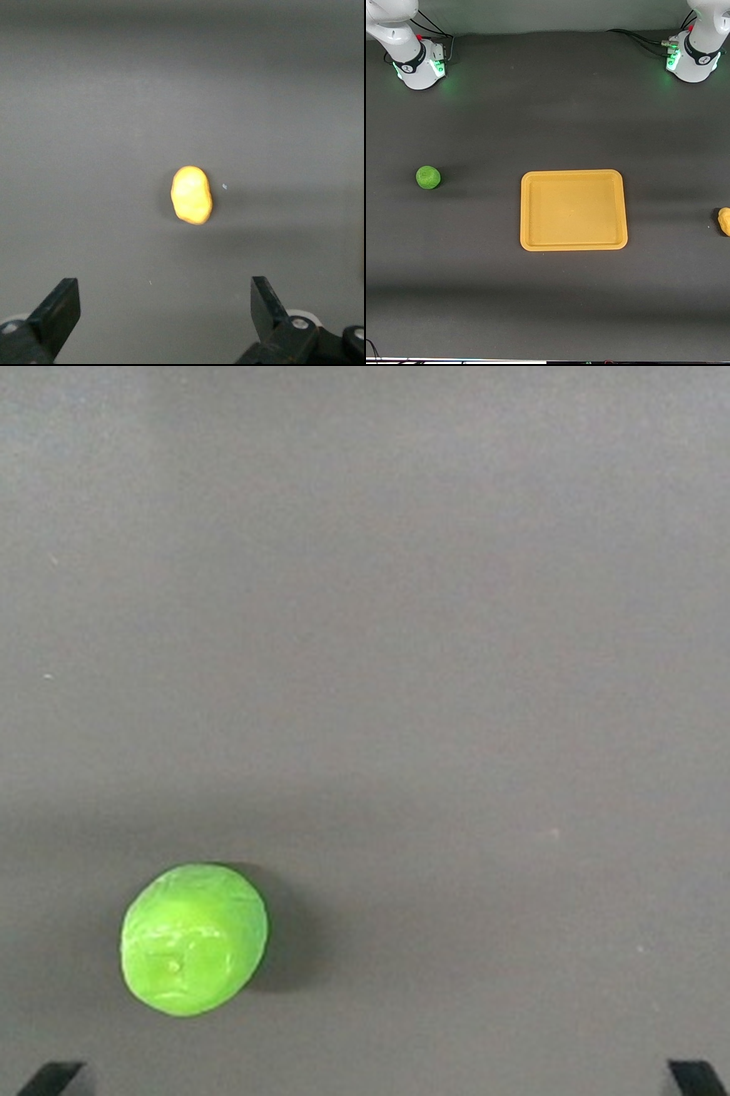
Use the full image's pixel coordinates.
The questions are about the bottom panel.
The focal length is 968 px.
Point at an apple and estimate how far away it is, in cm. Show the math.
Location: (196, 937)
Edges: (134, 997), (249, 883)
Size in the image = sqrt((249 - 134)**2 + (997 - 883)**2) = 162 px
Actual size ~ 8.4 cm
Distance = focal length * actual size / size in the image = 968 * 8.4 / 162 = 50.2 cm
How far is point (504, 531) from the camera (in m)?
0.51
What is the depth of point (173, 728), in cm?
53.2
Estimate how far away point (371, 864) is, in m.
0.55
